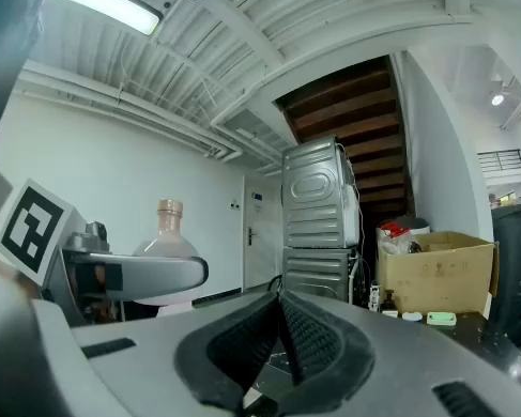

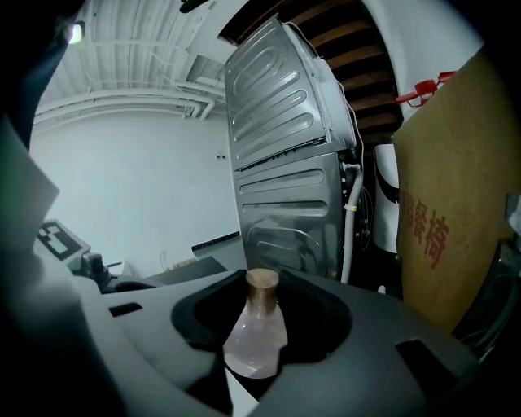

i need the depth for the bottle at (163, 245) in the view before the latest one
0.14 metres

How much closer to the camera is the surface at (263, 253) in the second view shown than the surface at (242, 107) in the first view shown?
1.08 metres

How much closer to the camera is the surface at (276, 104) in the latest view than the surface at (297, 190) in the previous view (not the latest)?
0.85 metres

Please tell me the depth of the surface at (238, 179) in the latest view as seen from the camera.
0.59 metres

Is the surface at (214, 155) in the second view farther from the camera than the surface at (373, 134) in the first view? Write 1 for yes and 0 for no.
1

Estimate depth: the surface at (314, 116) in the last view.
0.29 metres

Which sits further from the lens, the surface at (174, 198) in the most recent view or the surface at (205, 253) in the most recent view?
the surface at (205, 253) in the most recent view

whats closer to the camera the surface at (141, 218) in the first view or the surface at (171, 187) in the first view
the surface at (141, 218) in the first view

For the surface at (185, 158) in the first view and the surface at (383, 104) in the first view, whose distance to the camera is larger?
the surface at (185, 158) in the first view

